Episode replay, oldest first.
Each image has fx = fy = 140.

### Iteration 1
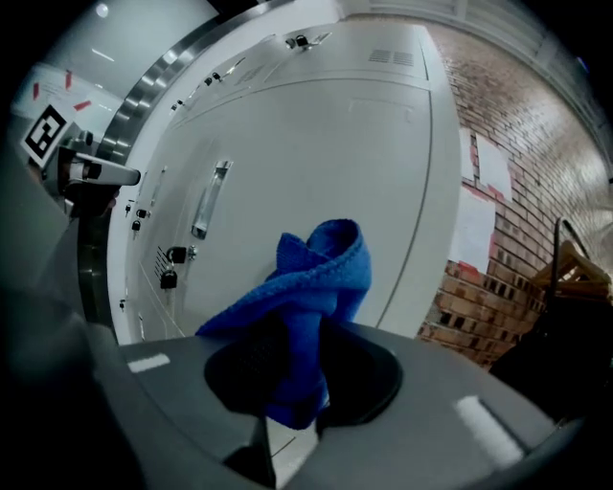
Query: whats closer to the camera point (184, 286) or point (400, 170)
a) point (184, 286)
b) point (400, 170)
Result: b)
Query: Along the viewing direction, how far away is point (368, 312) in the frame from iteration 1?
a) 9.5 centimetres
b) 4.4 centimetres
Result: a)
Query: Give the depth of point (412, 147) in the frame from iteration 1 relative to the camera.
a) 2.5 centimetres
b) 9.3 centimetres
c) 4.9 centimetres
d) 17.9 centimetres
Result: b)

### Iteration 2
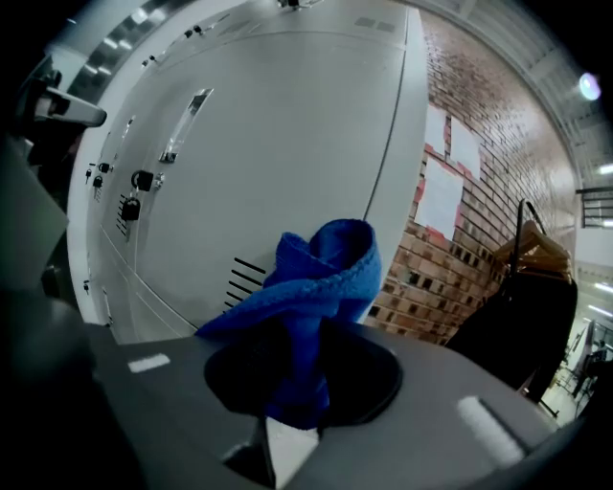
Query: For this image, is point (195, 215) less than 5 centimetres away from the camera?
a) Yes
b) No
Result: b)
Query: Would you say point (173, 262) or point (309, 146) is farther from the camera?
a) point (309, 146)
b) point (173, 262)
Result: b)
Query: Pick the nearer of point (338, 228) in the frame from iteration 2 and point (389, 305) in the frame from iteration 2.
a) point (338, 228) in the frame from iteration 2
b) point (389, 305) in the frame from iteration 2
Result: a)
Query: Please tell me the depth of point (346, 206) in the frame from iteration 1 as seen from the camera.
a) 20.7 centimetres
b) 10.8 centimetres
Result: b)
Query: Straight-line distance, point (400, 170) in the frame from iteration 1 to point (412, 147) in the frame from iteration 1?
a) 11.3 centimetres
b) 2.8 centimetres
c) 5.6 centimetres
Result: b)
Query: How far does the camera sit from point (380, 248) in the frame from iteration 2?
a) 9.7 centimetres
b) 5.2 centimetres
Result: a)
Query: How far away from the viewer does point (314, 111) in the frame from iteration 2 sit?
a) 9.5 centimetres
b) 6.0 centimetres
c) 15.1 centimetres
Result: a)
